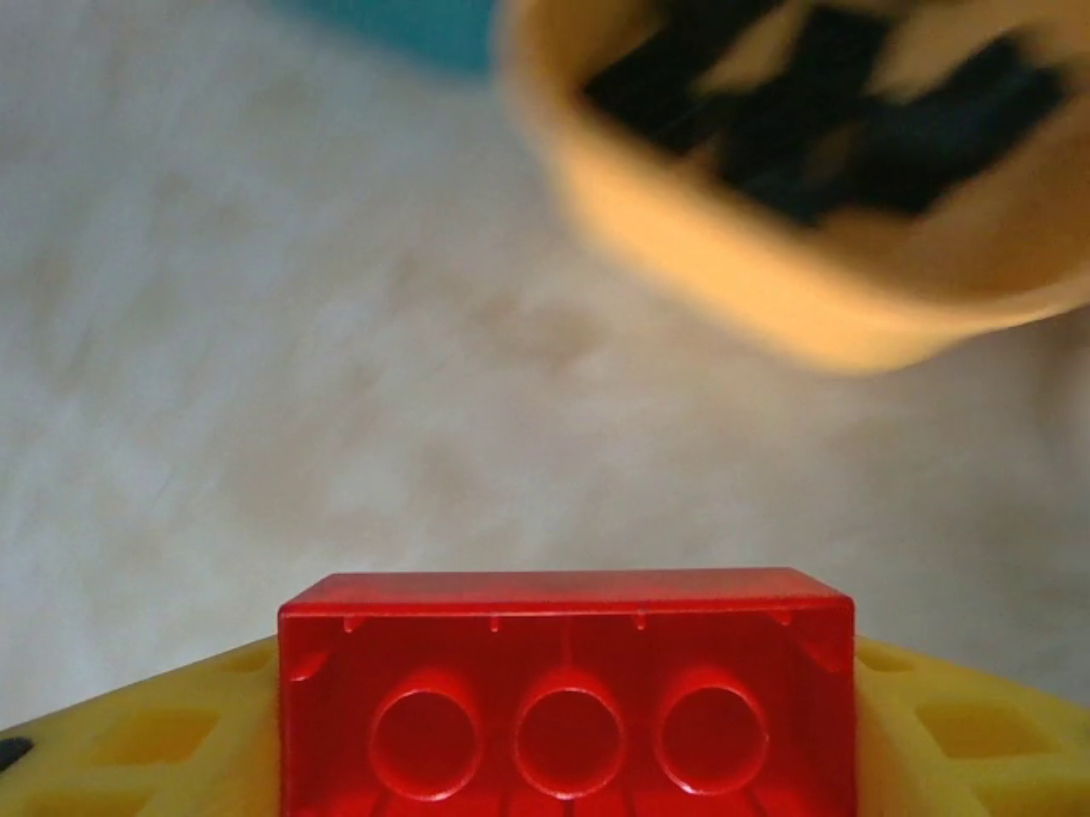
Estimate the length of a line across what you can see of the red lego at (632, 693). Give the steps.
Real size ≈ 5.6 cm
Edges: (281, 693), (852, 693)
Size in the image = 852 − 281 = 571 px
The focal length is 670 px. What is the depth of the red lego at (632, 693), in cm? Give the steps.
Depth = focal length × real size / size in the image = 670 × 5.6 / 571 = 6.6 cm
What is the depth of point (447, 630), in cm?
7.2
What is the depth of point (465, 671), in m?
0.070
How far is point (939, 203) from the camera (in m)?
0.212
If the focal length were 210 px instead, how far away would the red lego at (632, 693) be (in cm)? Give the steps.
Depth = focal length × real size / size in the image = 210 × 5.6 / 571 = 2.1 cm
